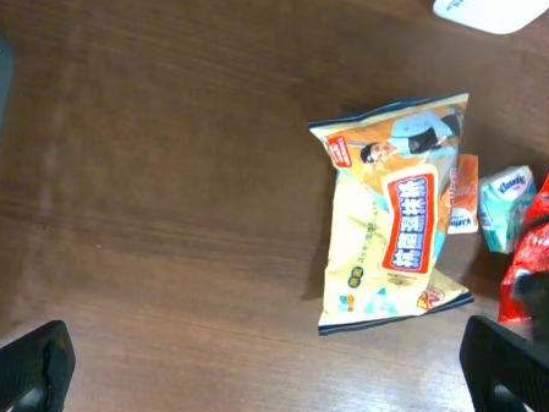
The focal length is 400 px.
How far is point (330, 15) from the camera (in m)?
0.382
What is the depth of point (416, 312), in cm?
32.8
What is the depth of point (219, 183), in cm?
38.1
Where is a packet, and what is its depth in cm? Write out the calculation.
Position in the image: (506, 188)
Edges: (505, 252), (508, 168)
Span in the image = sqrt((508 - 505)**2 + (252 - 168)**2) = 84 px
Actual span ~ 8.2 cm
Distance = focal length * actual span / span in the image = 400 * 8.2 / 84 = 39.0 cm
